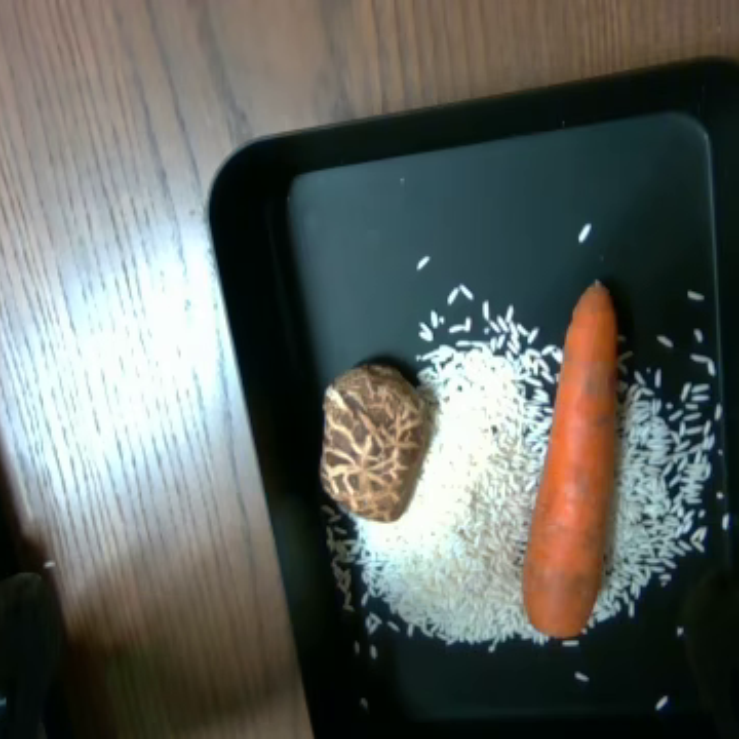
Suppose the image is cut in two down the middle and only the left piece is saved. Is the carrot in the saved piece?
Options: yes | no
no
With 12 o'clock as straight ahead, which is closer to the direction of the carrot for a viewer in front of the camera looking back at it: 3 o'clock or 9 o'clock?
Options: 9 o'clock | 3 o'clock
9 o'clock
